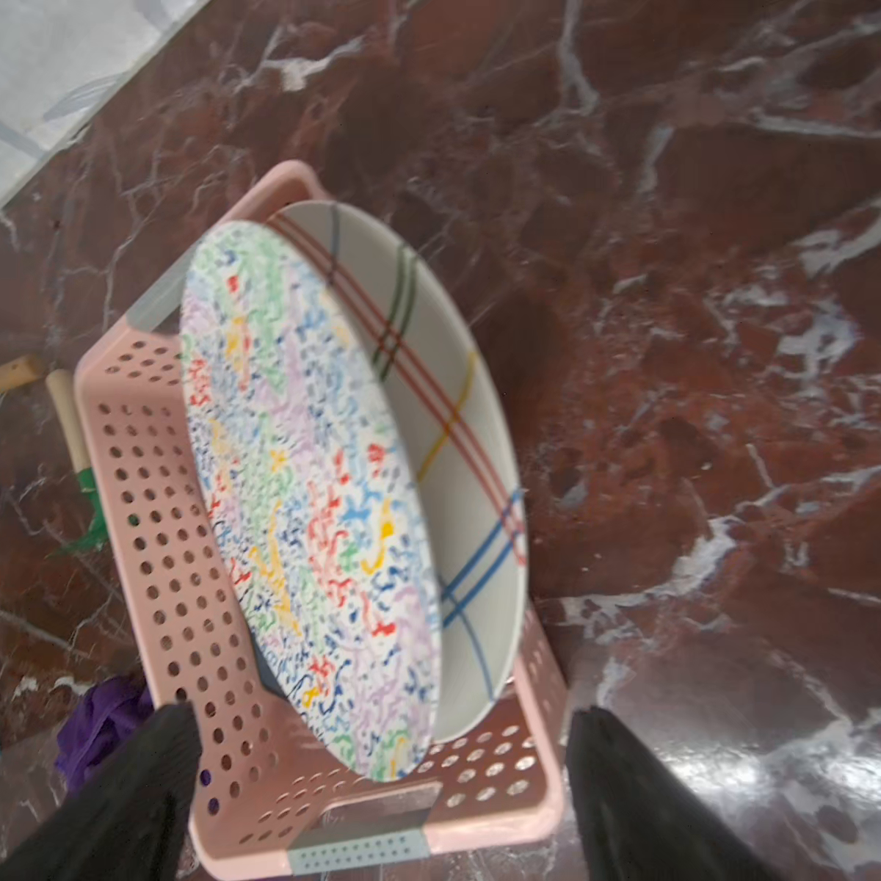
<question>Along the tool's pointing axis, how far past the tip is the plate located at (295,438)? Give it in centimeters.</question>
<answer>Something like 14.4 centimeters.</answer>
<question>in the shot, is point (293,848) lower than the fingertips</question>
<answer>Yes.</answer>
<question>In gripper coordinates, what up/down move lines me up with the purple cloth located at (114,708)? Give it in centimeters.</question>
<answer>Go 26.1 centimeters down.</answer>
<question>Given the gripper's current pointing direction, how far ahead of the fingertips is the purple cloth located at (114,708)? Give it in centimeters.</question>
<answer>About 19.9 centimeters along the axis.</answer>
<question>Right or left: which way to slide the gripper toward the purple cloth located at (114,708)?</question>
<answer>My answer: left.</answer>
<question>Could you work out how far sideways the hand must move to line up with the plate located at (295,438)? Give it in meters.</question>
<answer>Should be 0.046 meters left.</answer>
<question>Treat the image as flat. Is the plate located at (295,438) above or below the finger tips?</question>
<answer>In the image, the plate located at (295,438) is above the finger tips.</answer>
